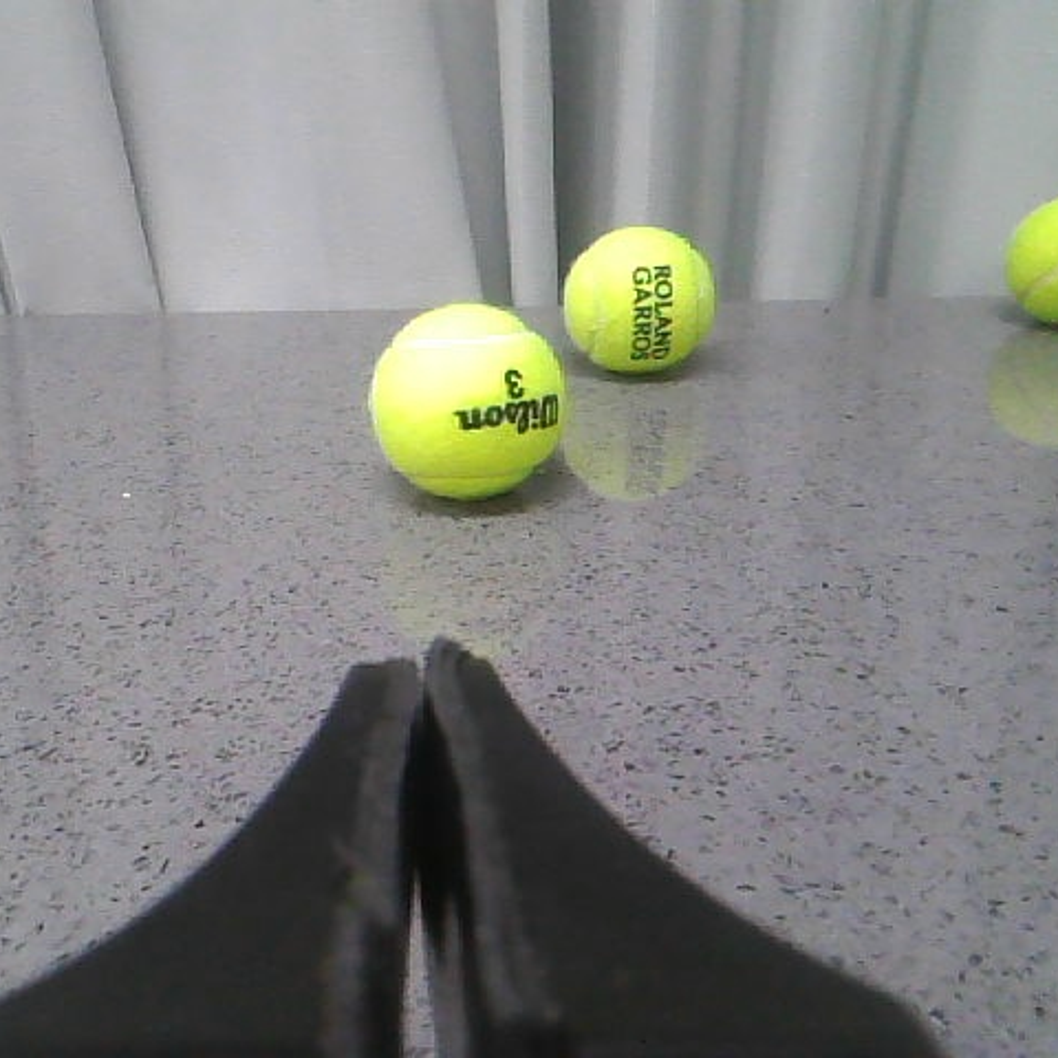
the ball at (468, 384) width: 6.5 centimetres.
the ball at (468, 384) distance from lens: 34.6 centimetres.
